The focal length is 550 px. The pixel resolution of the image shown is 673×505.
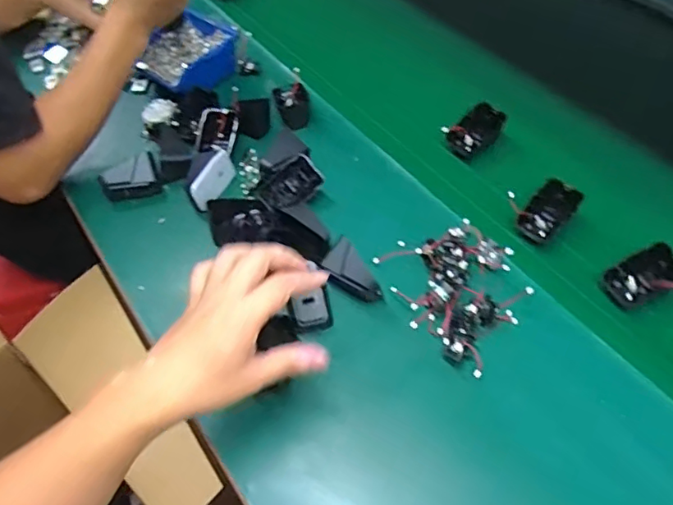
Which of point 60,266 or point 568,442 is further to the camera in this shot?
point 60,266

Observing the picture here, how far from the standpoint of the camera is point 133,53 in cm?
63.2

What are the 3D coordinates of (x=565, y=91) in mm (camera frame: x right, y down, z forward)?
(287, -202, 709)

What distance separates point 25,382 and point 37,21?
0.544 meters

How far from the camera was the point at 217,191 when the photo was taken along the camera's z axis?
0.644 meters

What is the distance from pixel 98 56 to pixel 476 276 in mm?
468

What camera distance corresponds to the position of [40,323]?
0.675m

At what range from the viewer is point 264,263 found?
0.445 metres

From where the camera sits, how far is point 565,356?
0.533m

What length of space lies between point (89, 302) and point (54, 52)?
39.3cm

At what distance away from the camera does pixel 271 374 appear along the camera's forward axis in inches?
17.07

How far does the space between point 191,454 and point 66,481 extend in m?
0.191

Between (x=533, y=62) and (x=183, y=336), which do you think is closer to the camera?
(x=183, y=336)

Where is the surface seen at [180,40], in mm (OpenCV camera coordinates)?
(-213, -287, 747)

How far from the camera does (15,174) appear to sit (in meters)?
0.579

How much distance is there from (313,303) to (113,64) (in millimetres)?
359

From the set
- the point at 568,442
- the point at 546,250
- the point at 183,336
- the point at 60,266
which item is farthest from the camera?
the point at 60,266

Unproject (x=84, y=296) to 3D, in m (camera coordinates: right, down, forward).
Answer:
(-0.318, 0.056, 0.684)

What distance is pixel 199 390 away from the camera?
1.322 feet

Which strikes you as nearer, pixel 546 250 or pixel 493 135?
pixel 546 250

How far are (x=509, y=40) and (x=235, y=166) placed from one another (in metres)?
0.382

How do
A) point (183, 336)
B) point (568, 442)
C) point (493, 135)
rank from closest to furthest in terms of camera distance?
point (183, 336) → point (568, 442) → point (493, 135)

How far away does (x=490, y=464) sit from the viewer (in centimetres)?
52.6
